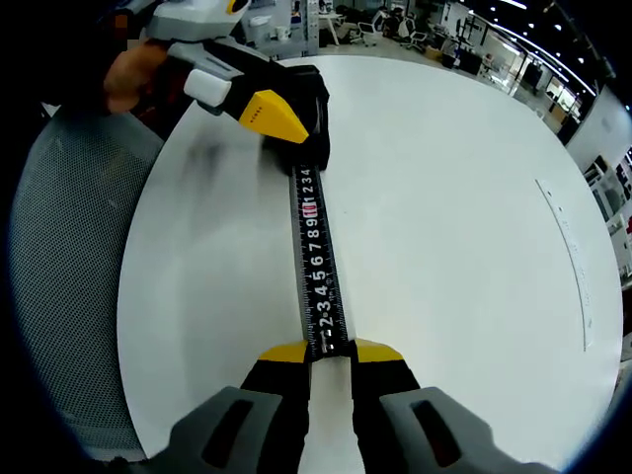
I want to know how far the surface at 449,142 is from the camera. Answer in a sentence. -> The surface at 449,142 is at a depth of 212 mm.
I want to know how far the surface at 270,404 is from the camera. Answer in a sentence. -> The surface at 270,404 is at a depth of 53 mm.
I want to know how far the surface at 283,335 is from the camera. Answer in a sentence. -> The surface at 283,335 is at a depth of 128 mm.
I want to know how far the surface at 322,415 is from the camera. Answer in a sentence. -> The surface at 322,415 is at a depth of 104 mm.
